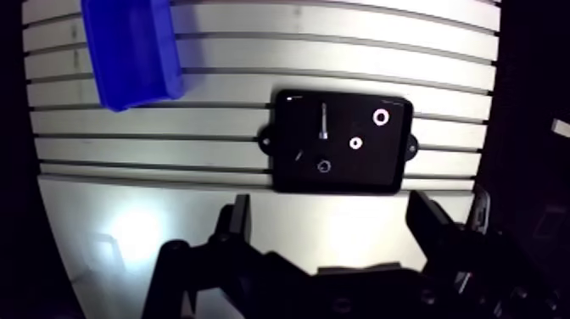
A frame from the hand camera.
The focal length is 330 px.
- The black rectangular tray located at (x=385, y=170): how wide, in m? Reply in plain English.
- The black rectangular tray located at (x=385, y=170) is approximately 0.154m in width.
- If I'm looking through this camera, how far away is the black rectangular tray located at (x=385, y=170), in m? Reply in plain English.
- Along the camera's viewing axis, the black rectangular tray located at (x=385, y=170) is 0.483m out.
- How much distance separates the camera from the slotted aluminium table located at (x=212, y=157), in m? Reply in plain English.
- The camera sees the slotted aluminium table located at (x=212, y=157) at a depth of 0.488m.
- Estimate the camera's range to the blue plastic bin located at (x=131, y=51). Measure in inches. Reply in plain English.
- Looking through the camera, the blue plastic bin located at (x=131, y=51) is about 16.8in away.
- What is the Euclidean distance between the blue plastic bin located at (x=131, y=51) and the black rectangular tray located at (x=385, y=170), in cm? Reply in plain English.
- The actual distance between the blue plastic bin located at (x=131, y=51) and the black rectangular tray located at (x=385, y=170) is close to 42.3cm.
